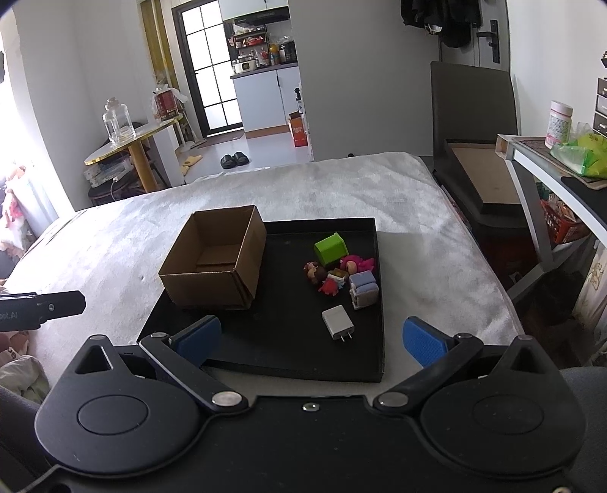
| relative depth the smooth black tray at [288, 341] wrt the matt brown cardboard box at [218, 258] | -16.9 centimetres |
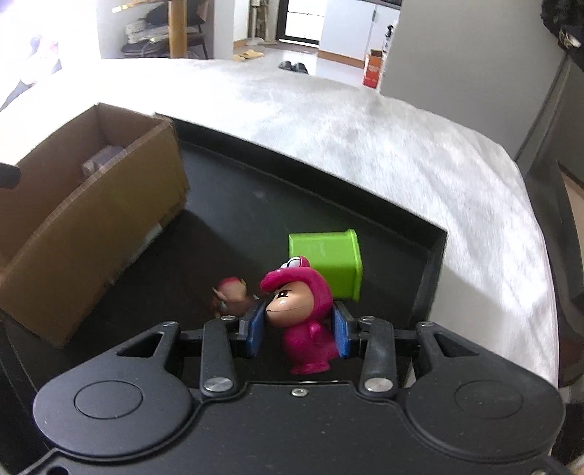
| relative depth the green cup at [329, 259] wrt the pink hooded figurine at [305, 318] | 6.5 centimetres |
